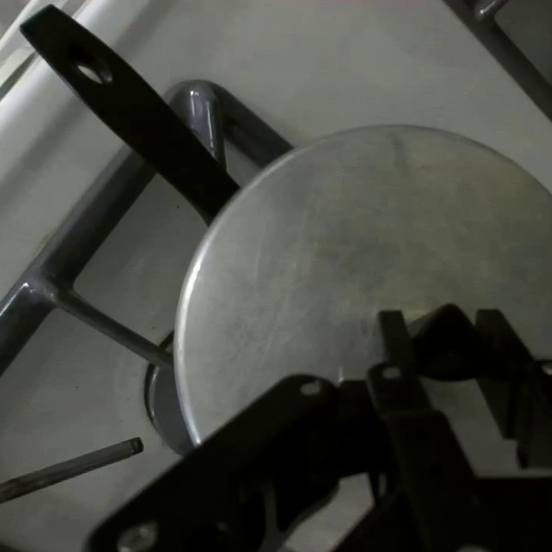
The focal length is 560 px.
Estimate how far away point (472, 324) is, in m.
0.170
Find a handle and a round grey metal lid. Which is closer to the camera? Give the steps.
Handle: at (140, 115), depth ≈ 20.6 cm
Round grey metal lid: at (340, 253), depth ≈ 18.4 cm
Comparison: 18.4 < 20.6
Answer: round grey metal lid
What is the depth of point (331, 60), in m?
0.323
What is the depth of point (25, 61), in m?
0.300
